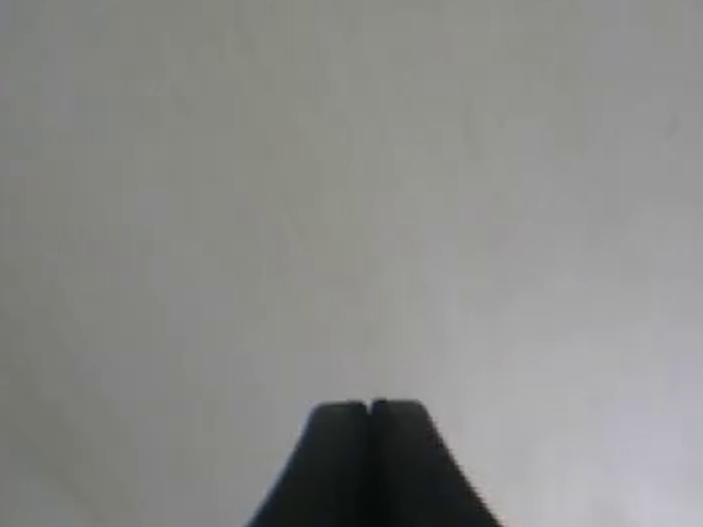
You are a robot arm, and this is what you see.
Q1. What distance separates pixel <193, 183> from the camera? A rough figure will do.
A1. 21 cm.

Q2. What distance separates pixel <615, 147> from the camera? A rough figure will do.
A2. 21 cm.

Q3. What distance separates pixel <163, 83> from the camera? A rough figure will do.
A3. 20 cm.

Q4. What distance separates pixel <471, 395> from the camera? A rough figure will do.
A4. 25 cm.

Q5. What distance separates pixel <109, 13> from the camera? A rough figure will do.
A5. 19 cm.

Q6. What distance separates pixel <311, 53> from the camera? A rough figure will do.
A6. 20 cm.

